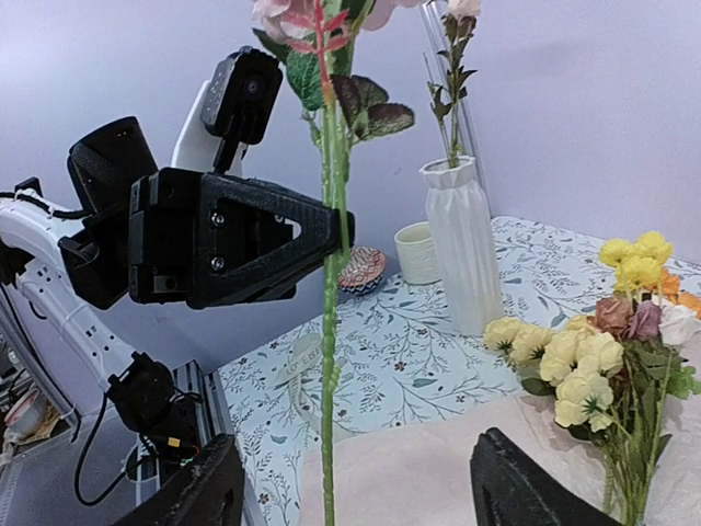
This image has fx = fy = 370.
Query: Along the approach axis only, how far from the fingertips to the pink wrapping paper at (400, 476) in millimeters?
Result: 147 mm.
Query: Homework: given the wrist camera view, must the robot's hand move up or down to point directly at the pink wrapping paper at (400, 476)?
Result: Down.
Query: With respect to the gripper, is the pink wrapping paper at (400, 476) located on the left or on the right?
Result: Right.
